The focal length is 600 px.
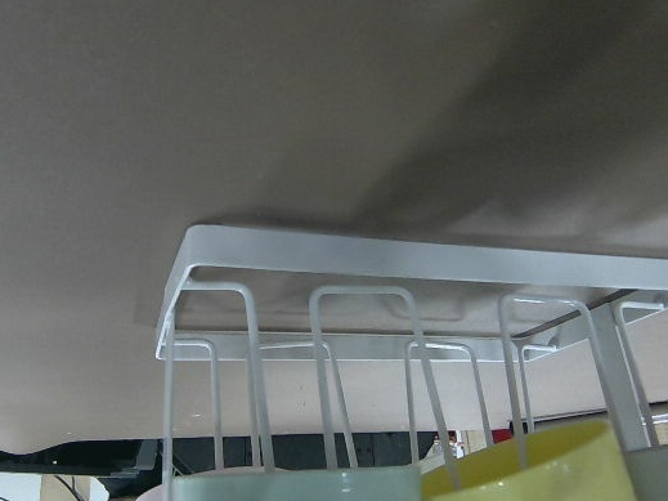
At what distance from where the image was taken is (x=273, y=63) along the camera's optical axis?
5.11 inches

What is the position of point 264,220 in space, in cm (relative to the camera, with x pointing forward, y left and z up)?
(19.9, 2.3, 1.0)

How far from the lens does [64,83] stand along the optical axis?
0.425 ft

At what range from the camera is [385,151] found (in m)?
0.166

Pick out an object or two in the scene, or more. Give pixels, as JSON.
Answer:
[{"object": "rack wires", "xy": [418, 264]}]

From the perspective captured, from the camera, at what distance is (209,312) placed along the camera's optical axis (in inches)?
11.18

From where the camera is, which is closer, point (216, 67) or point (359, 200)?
point (216, 67)

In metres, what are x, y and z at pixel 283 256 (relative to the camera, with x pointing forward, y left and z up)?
(0.202, 0.017, -0.002)

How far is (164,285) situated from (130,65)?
135mm

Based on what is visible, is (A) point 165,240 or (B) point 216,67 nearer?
(B) point 216,67

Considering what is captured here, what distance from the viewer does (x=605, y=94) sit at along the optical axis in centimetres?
15.1

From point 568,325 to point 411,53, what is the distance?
0.853 feet

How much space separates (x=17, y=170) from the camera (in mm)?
159

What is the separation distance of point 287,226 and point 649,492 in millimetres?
151

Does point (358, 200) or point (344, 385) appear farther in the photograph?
point (344, 385)

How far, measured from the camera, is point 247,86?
136mm

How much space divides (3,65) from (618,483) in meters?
0.200

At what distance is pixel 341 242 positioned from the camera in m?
0.212
